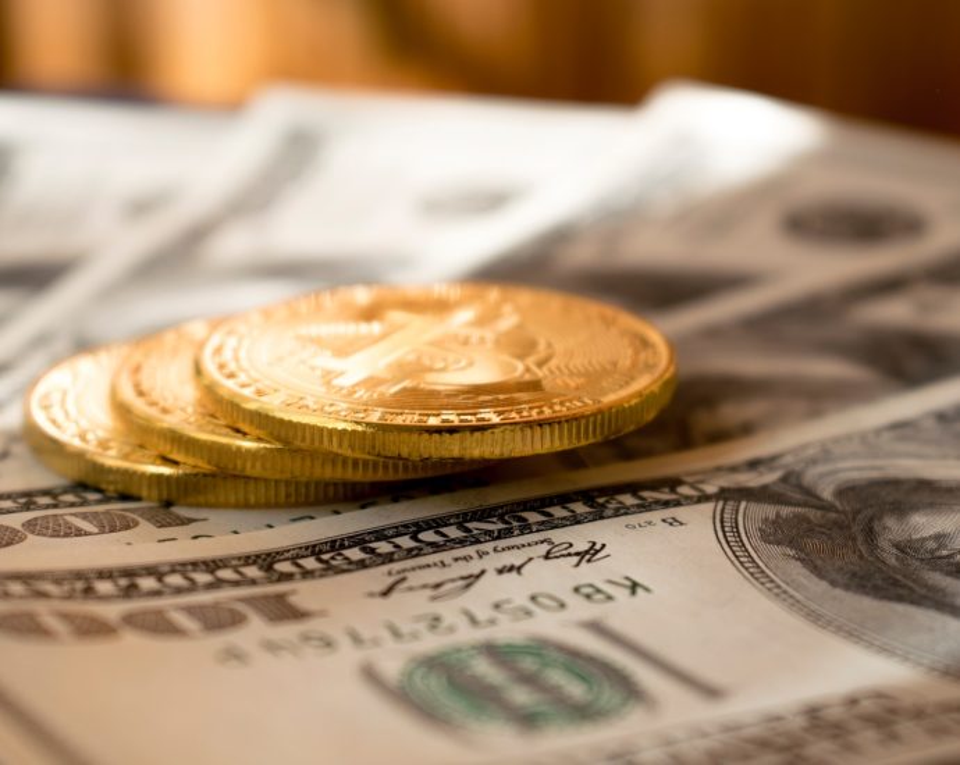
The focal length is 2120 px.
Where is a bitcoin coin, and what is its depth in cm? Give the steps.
Location: (436, 372)
Edge pixels: (198, 372), (674, 372)
Size in the image = 674 - 198 = 476 px
True size ≈ 4.2 cm
Depth = focal length * true size / size in the image = 2120 * 4.2 / 476 = 18.7 cm
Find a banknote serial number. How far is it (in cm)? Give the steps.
Location: (432, 625)
Edge pixels: (219, 658), (649, 587)
Size in the image = sqrt((649 - 219)^2 + (658 - 587)^2) = 436 px
True size ≈ 3.3 cm
Depth = focal length * true size / size in the image = 2120 * 3.3 / 436 = 16.0 cm
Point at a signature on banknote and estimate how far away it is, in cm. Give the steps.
Location: (490, 572)
Edge pixels: (368, 594), (604, 547)
Size in the image = sqrt((604 - 368)^2 + (594 - 547)^2) = 241 px
True size ≈ 1.9 cm
Depth = focal length * true size / size in the image = 2120 * 1.9 / 241 = 16.7 cm
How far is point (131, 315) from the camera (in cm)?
25.0
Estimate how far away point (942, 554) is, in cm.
17.5
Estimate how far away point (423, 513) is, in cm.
18.0
